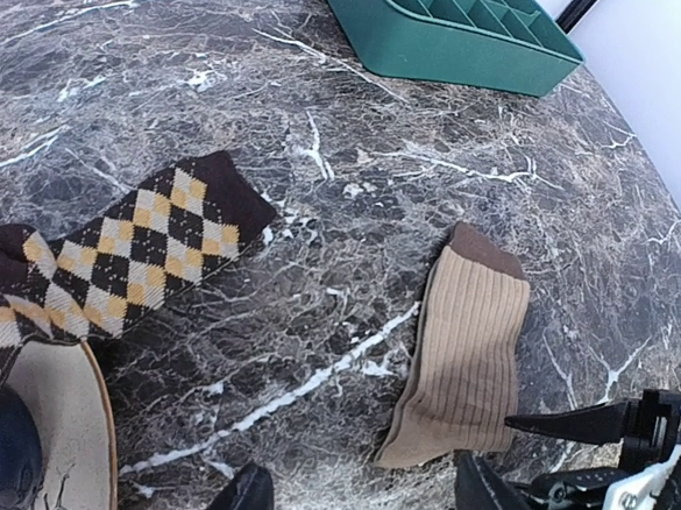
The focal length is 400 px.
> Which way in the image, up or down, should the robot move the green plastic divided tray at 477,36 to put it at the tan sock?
down
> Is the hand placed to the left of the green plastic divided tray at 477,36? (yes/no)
Yes
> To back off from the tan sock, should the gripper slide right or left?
left
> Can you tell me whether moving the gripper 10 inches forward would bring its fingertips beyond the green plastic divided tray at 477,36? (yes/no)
No
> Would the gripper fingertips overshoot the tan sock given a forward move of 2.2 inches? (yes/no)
No
